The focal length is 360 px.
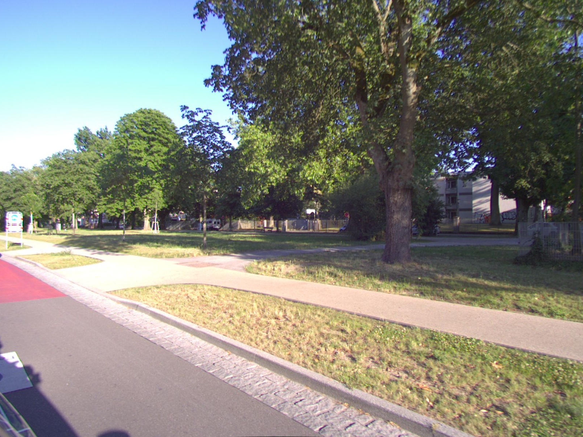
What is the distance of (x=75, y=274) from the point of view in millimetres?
10512

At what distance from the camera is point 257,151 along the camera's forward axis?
29288mm

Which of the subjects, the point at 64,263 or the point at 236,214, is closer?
the point at 64,263

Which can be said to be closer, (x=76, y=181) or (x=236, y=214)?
(x=76, y=181)

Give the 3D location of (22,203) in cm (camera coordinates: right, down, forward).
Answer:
(-3299, -174, 4366)

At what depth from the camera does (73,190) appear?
28.8 m

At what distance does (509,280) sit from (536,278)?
571 mm

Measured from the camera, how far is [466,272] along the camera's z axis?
7.90 metres

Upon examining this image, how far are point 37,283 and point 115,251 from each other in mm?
9789

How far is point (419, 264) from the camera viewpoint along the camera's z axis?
8852 millimetres

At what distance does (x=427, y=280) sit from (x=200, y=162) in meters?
11.0

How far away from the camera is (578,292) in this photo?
5.94m

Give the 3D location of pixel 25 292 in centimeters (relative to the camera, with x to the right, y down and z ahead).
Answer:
(-577, 156, 775)

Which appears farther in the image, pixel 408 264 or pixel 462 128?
pixel 462 128

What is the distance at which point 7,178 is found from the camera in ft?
162

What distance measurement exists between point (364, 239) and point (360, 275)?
48.3 ft

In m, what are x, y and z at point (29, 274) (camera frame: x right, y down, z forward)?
(-7.88, 1.62, 10.73)

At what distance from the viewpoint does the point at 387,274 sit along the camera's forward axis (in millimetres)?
8037

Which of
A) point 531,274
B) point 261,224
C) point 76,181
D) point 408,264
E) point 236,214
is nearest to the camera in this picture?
point 531,274

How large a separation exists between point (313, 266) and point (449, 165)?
4778 mm

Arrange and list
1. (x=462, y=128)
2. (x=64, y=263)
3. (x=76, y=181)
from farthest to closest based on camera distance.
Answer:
(x=76, y=181)
(x=64, y=263)
(x=462, y=128)

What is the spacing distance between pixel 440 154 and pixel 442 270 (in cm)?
269

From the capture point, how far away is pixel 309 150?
43.1 ft
